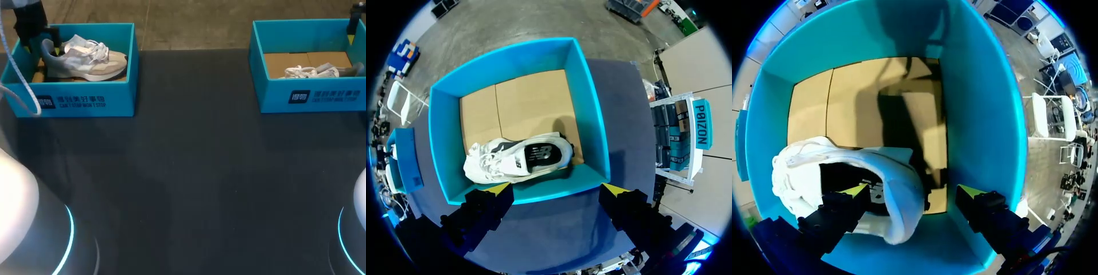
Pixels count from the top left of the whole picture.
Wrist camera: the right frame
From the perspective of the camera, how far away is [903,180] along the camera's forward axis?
97 mm

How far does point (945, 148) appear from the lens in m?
0.186

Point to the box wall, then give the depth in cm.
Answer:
(978,114), 9.8 cm

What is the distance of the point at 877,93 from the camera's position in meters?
0.183

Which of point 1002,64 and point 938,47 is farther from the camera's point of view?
point 938,47

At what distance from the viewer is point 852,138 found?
179mm

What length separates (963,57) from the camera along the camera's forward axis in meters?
0.103

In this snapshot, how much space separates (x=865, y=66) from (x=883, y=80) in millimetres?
53

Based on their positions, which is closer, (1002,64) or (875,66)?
(1002,64)

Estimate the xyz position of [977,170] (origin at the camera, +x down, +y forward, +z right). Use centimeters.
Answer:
(2.9, 10.3, 6.1)

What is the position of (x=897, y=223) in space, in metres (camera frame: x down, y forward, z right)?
(0.051, 0.061, -0.010)

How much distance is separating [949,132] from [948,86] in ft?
0.230

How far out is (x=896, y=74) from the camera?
0.185 m

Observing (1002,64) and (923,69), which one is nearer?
(1002,64)

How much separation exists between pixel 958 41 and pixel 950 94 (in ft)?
0.261

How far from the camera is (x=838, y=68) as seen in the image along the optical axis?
7.08 inches

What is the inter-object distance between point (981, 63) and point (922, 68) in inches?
5.29

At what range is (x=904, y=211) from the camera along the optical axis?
0.230 feet
